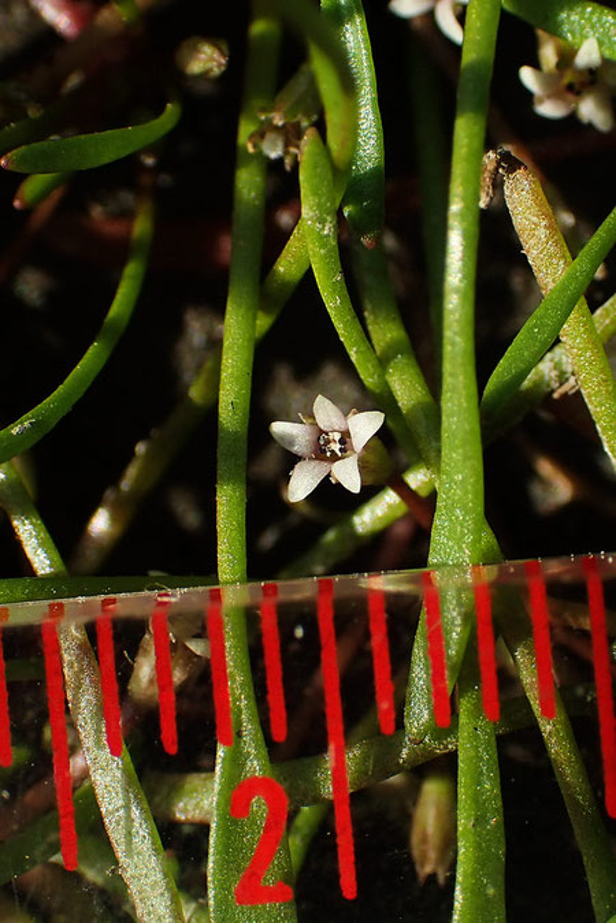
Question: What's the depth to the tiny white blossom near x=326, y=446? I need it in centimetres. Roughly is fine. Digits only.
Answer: 3

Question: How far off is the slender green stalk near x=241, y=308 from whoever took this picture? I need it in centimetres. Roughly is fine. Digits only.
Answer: 3

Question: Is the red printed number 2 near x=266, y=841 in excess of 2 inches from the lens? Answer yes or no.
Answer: No

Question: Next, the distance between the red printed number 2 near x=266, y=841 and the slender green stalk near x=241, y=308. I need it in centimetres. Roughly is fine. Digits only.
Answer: 1

